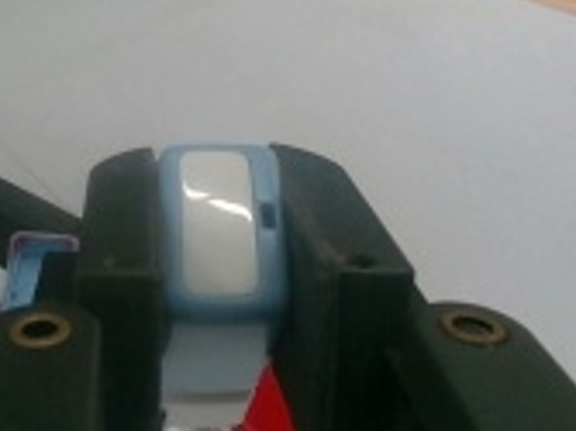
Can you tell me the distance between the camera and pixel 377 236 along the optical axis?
84mm

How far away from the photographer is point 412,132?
353 millimetres

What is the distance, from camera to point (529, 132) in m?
0.35

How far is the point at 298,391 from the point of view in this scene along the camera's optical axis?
85 millimetres

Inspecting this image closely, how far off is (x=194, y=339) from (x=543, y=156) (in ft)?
0.93

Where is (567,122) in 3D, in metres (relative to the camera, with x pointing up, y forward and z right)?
(0.042, 0.361, 0.121)

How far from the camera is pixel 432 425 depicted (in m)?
0.07

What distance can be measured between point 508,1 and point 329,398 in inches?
16.41

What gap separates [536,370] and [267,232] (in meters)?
0.03

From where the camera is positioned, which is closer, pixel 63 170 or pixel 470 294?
pixel 470 294

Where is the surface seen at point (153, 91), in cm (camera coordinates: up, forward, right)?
(6.4, 37.8, -6.9)

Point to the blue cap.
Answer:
(36,267)

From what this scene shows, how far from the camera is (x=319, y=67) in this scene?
0.40 m

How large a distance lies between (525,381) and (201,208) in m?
0.04

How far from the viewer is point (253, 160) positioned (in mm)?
96

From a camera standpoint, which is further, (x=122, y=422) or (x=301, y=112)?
(x=301, y=112)

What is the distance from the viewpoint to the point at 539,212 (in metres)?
0.32

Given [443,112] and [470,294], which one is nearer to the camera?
[470,294]
